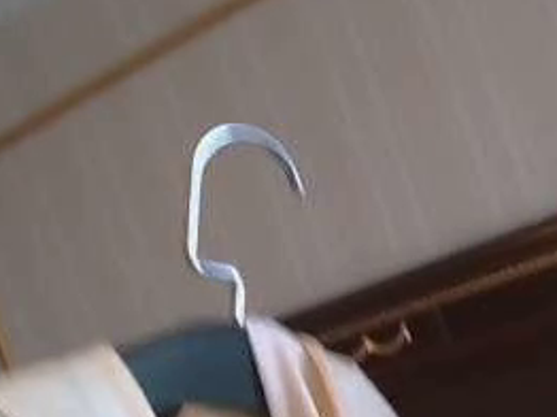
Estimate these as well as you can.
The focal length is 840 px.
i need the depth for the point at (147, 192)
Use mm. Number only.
2394
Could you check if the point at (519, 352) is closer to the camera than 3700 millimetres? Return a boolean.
true
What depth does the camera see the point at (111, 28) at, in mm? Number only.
2431
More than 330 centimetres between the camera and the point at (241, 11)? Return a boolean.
false
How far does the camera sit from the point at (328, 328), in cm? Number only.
209.4
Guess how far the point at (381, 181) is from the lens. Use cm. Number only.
205.9
